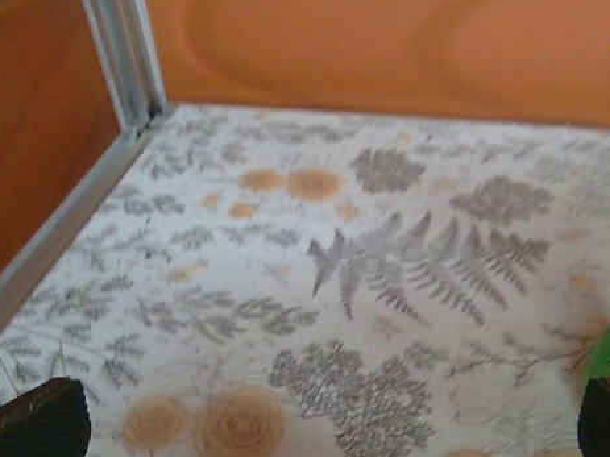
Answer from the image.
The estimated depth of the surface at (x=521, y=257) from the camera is 31.9 centimeters.
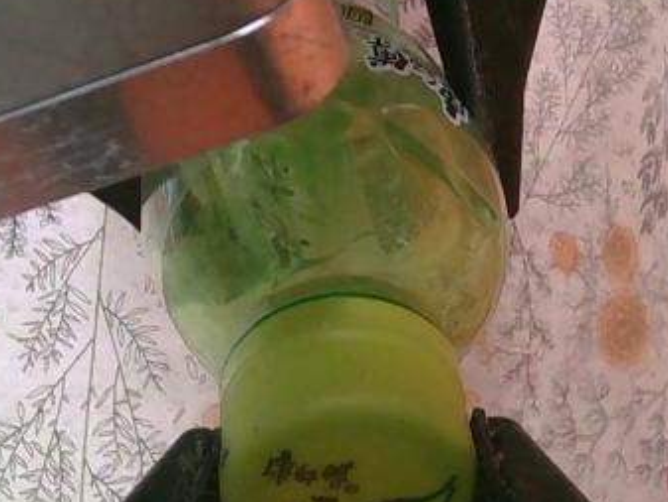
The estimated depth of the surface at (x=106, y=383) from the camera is 28.0 centimeters.
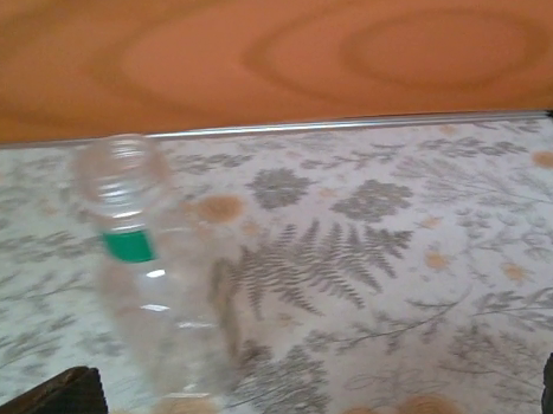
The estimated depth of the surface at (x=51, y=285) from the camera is 36.7 centimeters.
